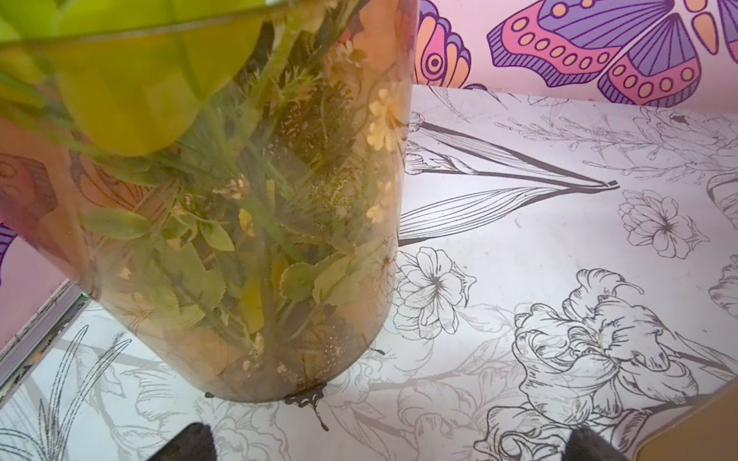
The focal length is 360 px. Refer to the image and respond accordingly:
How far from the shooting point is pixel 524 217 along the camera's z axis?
259 mm

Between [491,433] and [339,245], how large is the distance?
0.116 meters

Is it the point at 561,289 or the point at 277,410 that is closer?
the point at 277,410

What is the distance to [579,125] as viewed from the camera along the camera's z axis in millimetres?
329

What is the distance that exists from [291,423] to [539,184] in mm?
236

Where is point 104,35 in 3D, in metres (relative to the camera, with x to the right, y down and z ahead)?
(-0.044, -0.030, 0.064)

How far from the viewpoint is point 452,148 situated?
317mm

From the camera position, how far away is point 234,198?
96 millimetres

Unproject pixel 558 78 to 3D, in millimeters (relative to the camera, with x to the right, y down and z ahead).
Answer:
(204, -152, 379)

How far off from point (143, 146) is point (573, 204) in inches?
10.77

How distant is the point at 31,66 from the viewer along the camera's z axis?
66 mm

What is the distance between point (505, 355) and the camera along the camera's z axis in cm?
19.1

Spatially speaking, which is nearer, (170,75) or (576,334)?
(170,75)

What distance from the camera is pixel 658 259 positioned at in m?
0.226

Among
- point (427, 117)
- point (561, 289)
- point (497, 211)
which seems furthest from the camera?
point (427, 117)

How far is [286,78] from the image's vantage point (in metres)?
0.083

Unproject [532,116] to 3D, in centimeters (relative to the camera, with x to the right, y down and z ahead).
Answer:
(15.9, -10.4, 34.4)

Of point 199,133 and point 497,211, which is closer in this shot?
point 199,133

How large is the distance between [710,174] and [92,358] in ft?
1.471

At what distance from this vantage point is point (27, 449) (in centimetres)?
17.8

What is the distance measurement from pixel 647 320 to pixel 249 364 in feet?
0.708

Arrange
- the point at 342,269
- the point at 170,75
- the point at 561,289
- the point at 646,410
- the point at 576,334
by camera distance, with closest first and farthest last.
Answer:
the point at 170,75 < the point at 342,269 < the point at 646,410 < the point at 576,334 < the point at 561,289

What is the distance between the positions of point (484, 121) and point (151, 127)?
1.039 ft
